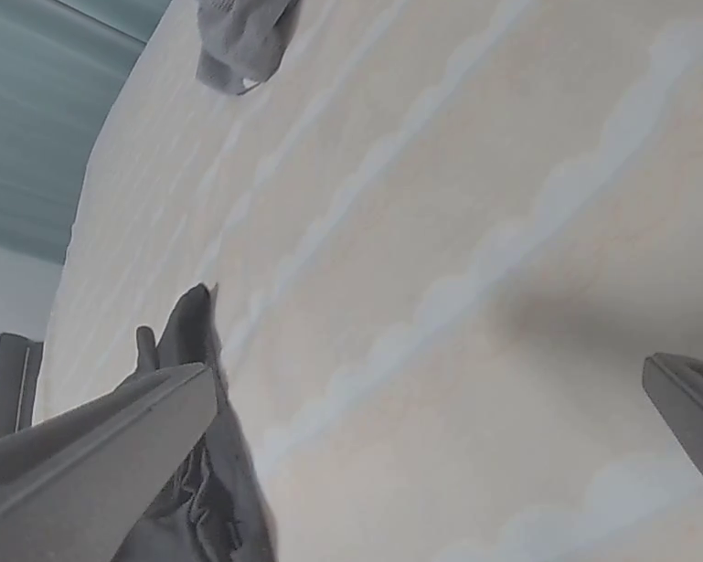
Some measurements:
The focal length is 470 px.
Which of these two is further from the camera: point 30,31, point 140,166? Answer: point 30,31
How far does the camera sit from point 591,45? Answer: about 12.4cm
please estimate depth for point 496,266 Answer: about 14.6cm
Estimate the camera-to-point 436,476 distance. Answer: about 15.2cm
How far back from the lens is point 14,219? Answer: about 219.2cm
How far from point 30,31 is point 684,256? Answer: about 196.9cm
